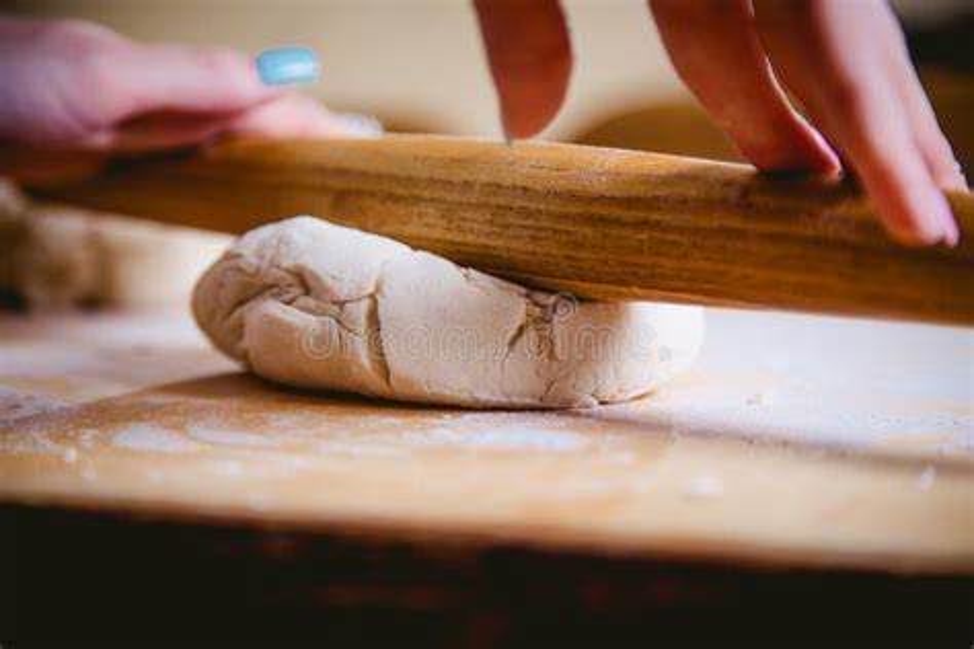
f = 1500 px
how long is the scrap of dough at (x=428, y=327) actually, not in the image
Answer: 11.0cm
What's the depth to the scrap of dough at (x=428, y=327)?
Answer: 32.8cm
